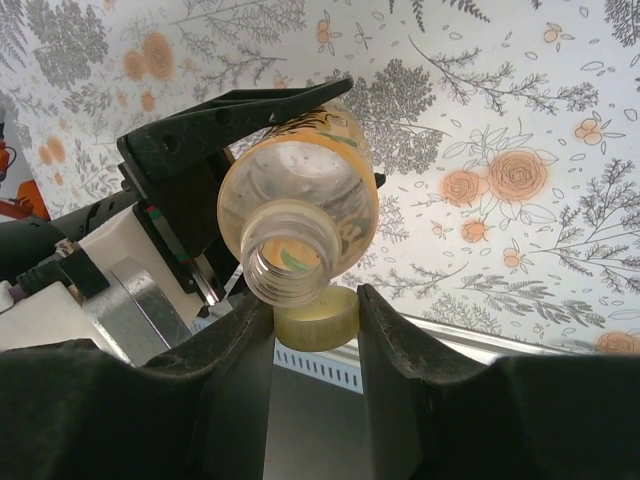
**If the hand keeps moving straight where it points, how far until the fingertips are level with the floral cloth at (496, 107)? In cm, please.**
About 16.9 centimeters

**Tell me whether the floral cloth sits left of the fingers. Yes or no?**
No

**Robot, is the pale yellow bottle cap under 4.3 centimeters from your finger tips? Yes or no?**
Yes

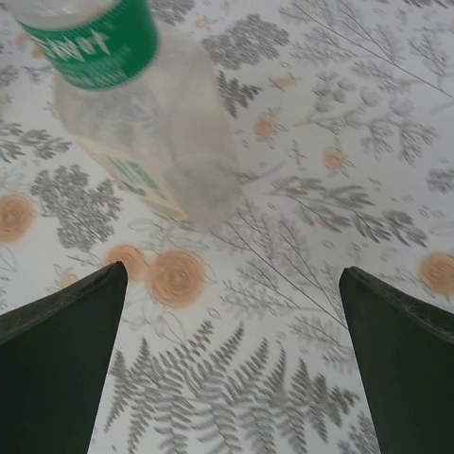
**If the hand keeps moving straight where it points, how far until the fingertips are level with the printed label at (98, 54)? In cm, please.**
About 3.5 centimeters

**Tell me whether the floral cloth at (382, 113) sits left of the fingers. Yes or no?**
No

